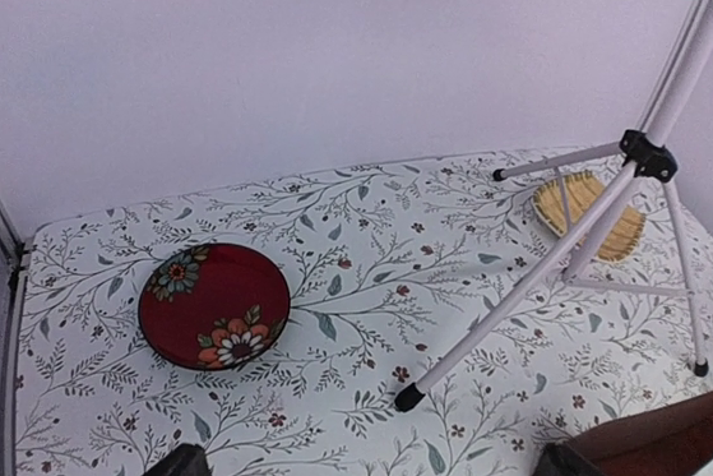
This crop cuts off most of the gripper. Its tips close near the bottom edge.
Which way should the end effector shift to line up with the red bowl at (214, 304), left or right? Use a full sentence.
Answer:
The lateral correction needed for the red bowl at (214, 304) is to the left.
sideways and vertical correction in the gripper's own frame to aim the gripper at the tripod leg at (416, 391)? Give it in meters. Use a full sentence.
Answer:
The in-plane displacement from the gripper axis to the tripod leg at (416, 391) amounts to 0.039 m to the right and 0.188 m down.
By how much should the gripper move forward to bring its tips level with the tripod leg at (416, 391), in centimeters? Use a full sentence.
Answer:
The fingertips would draw level with the tripod leg at (416, 391) after a forward move of 22.4 cm.
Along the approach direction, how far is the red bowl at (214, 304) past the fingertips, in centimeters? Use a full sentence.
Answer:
Looking down the gripper's axis, the fingertips are behind the red bowl at (214, 304) by 30.3 cm.
